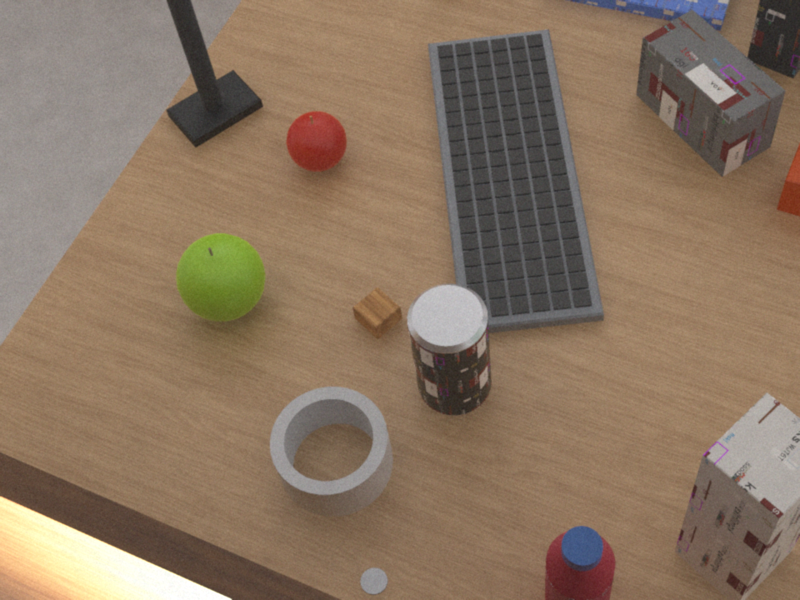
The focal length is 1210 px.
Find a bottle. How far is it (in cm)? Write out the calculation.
Position in the image: (579, 566)
Endpoints: (546, 562), (615, 562)
Size in the image = 615 − 546 = 69 px
Physical size ≈ 5.1 cm
Distance from the camera = focal length × physical size / size in the image = 1210 × 5.1 / 69 = 89.4 cm
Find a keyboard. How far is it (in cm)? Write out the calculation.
Position in the image: (512, 182)
Endpoints: (445, 190), (576, 174)
Size in the image = √((576 − 445)² + (190 − 174)²) = 132 px
Physical size ≈ 12.9 cm
Distance from the camera = focal length × physical size / size in the image = 1210 × 12.9 / 132 = 118.2 cm
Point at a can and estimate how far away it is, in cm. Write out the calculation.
Position in the image: (451, 348)
Endpoints: (412, 351), (489, 347)
Size in the image = √((489 − 412)² + (351 − 347)²) = 77 px
Physical size ≈ 6.4 cm
Distance from the camera = focal length × physical size / size in the image = 1210 × 6.4 / 77 = 100.6 cm
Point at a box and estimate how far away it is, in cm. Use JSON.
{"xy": [745, 502], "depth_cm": 82.0}
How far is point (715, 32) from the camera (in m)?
1.165
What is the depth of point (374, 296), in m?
1.116
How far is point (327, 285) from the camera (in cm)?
115.4
